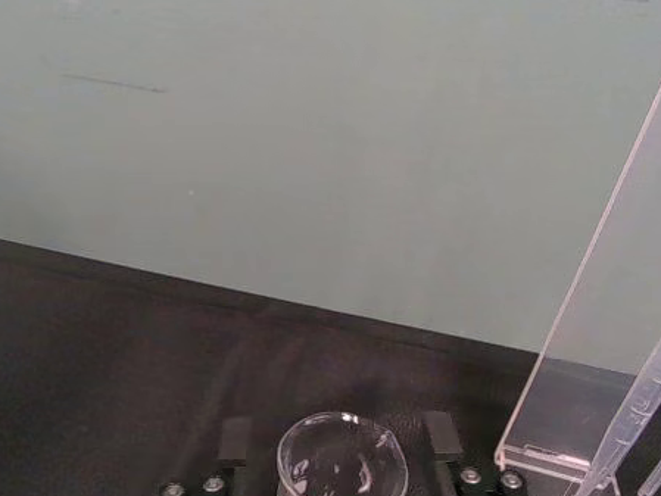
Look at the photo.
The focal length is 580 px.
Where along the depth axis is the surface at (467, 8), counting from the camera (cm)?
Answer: About 55.8 cm from the camera.
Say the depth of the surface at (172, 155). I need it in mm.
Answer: I'd say 690 mm.
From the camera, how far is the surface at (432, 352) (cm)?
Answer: I'd say 30.4 cm.
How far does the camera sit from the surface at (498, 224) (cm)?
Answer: 68.7 cm.
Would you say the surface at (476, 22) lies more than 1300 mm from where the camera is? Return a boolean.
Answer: false
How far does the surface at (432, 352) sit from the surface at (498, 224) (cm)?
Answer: approx 41.7 cm
